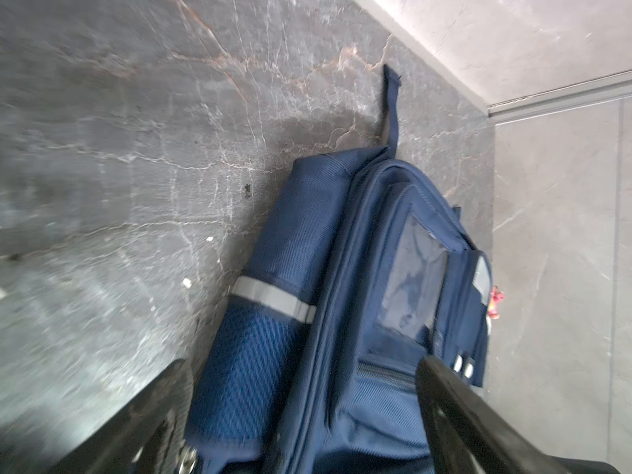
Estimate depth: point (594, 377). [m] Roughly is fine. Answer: 0.54 metres
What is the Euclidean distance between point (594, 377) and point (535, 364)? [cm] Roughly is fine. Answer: 9 centimetres
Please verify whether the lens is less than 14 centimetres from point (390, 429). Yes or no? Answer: no
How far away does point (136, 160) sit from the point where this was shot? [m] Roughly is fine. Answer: 0.13 metres
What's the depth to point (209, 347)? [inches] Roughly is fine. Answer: 6 inches
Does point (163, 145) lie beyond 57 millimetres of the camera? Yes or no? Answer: yes
